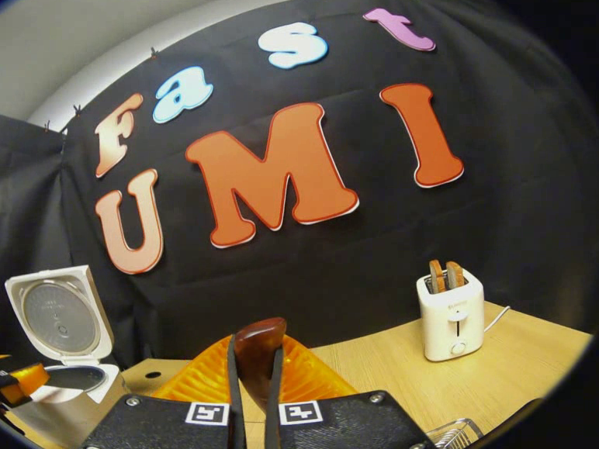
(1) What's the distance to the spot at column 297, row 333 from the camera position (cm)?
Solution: 59.5 centimeters
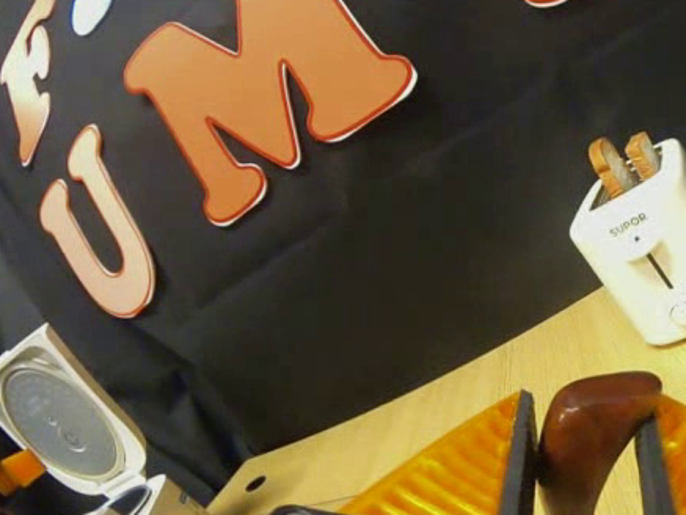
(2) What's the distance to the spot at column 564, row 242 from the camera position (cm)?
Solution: 58.3 centimeters
